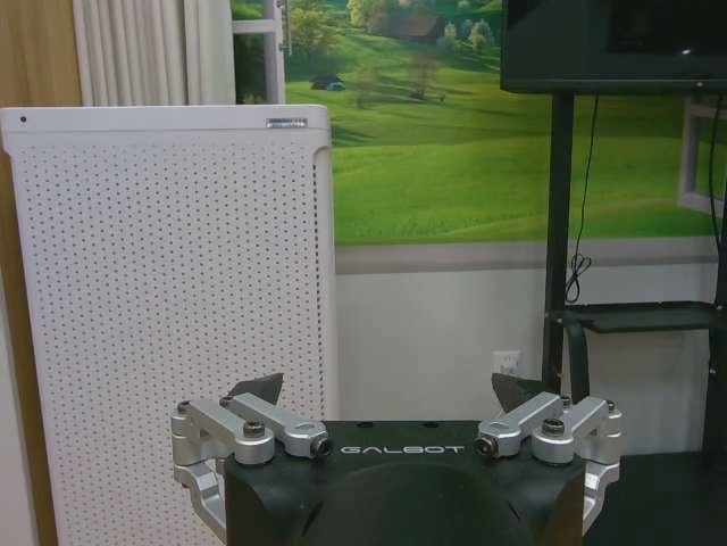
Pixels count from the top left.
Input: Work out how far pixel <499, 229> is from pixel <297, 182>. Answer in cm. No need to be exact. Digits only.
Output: 76
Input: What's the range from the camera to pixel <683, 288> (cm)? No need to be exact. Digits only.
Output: 139
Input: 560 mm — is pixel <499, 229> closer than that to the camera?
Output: no
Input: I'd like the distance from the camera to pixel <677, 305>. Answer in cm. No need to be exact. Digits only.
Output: 130
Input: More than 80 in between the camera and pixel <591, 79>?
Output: no
